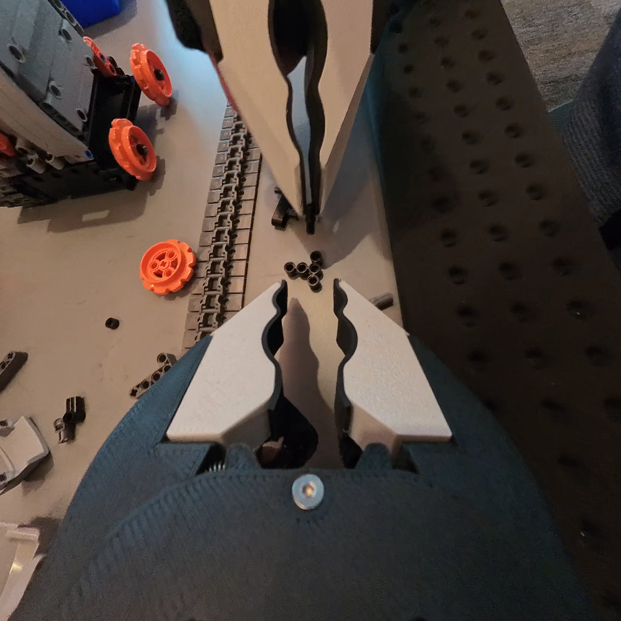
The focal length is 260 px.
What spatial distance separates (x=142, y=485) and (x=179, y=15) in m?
0.161

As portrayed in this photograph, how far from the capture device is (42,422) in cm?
17.2

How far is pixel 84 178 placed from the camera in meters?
0.199

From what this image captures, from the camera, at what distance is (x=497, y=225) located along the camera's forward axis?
0.446 ft

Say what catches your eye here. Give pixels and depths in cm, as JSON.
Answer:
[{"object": "black perforated plate", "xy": [487, 235], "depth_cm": 13.5}, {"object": "loose orange gear wheel", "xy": [167, 266], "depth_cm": 17.7}, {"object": "thin black pin", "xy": [310, 220], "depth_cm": 13.8}, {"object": "grey track strip", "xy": [228, 235], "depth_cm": 18.2}]

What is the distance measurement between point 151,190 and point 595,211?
0.298 metres

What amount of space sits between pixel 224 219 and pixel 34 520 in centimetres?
22.0

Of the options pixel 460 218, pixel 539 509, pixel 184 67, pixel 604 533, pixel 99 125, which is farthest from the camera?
pixel 184 67

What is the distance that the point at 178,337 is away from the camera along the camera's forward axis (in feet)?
0.568

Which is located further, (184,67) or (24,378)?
(184,67)

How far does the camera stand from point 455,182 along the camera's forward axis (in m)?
0.147

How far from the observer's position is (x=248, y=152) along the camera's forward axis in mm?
205

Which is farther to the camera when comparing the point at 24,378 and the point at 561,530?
the point at 24,378

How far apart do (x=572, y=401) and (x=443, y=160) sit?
0.137 m

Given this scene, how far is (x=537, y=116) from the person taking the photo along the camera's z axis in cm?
15.0

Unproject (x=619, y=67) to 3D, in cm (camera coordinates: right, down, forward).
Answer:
(15.7, -12.3, 13.2)

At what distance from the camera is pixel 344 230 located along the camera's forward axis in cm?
17.4

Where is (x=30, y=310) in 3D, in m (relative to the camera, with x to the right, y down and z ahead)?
(-0.215, 0.000, 0.201)
